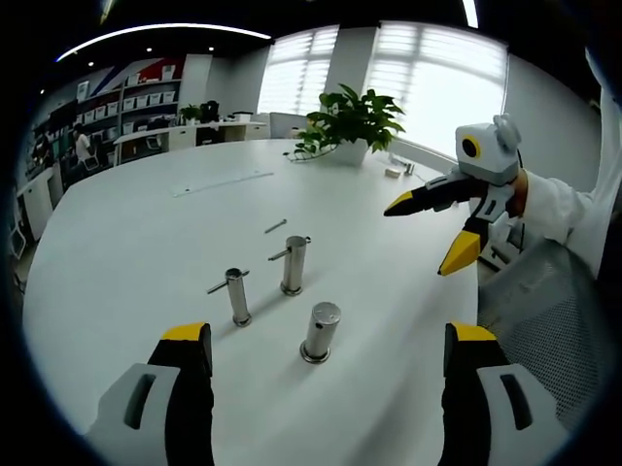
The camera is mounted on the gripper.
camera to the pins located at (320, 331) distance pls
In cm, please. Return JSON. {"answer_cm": 12.7}
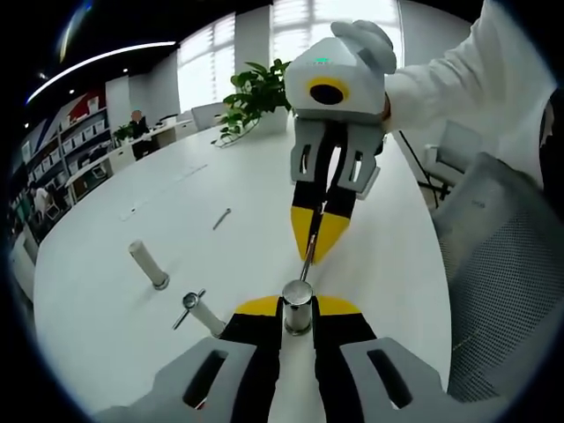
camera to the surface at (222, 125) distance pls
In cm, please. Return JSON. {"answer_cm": 118.3}
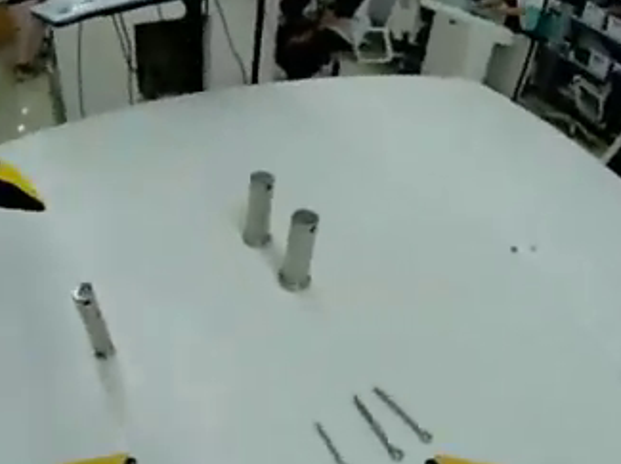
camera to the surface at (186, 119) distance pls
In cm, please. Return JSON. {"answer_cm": 53.1}
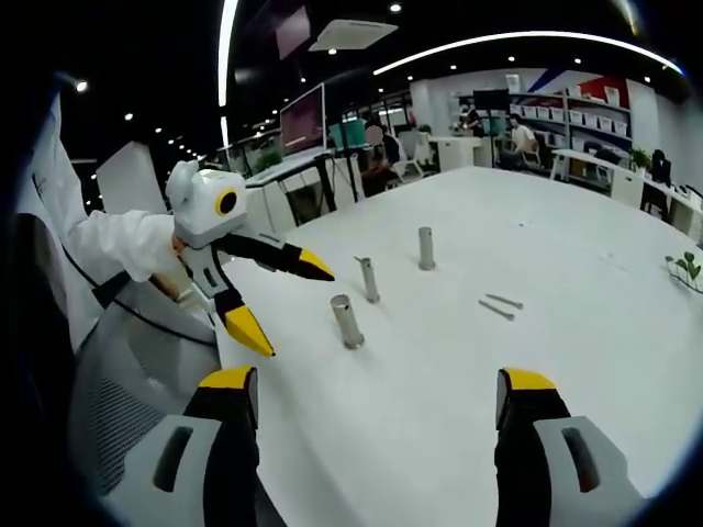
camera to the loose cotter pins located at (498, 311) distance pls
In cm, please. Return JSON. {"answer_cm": 24.9}
